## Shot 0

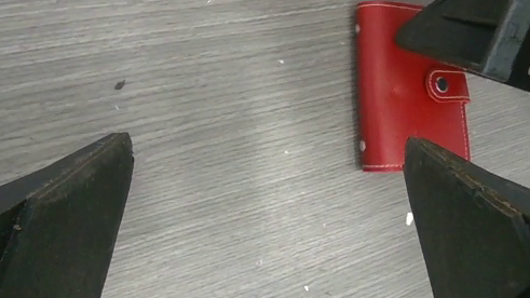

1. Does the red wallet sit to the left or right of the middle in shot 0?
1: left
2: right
2
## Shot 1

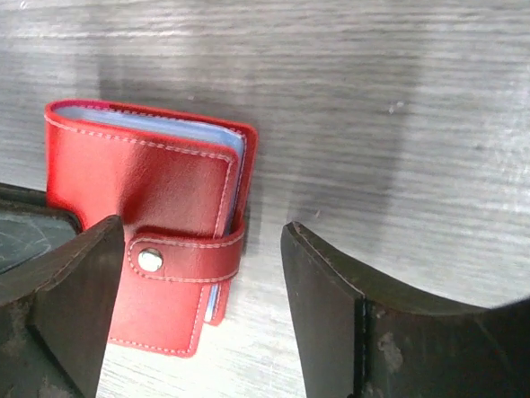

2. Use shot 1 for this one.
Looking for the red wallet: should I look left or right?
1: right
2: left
2
